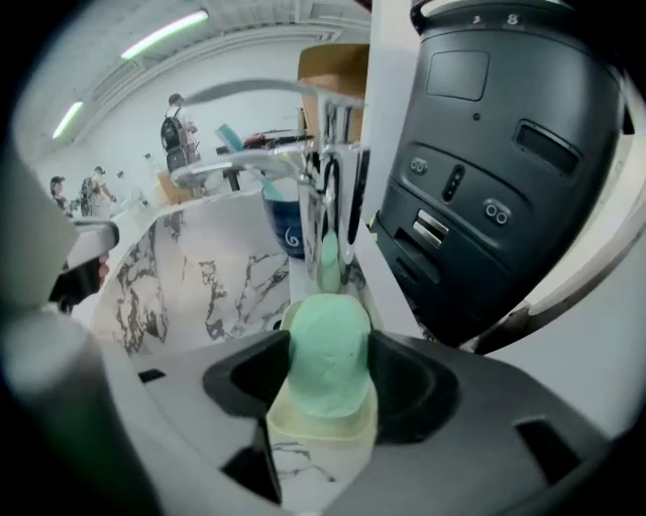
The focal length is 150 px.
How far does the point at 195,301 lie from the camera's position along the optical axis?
0.279 metres

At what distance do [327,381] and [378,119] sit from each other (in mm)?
768

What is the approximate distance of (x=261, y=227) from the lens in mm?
326

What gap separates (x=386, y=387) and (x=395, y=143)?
77.4cm

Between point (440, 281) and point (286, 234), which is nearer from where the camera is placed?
point (286, 234)

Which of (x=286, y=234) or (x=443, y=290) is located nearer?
(x=286, y=234)

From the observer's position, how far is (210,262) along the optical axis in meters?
0.353

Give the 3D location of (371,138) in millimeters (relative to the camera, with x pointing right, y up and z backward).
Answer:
(181, 493, -532)

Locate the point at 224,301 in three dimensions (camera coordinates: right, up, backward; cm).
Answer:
(-23.0, -10.2, -29.0)

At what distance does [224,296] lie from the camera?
29.7cm

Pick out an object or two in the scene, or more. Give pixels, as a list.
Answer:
- faucet [325,190]

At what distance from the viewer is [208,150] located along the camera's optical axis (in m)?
2.156

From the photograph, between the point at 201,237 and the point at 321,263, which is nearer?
the point at 321,263

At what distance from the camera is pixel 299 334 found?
3.68 inches

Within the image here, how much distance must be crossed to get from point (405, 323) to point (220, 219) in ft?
1.222

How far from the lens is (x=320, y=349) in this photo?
87mm

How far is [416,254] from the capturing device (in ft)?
1.512

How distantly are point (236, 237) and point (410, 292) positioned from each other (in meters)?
0.572
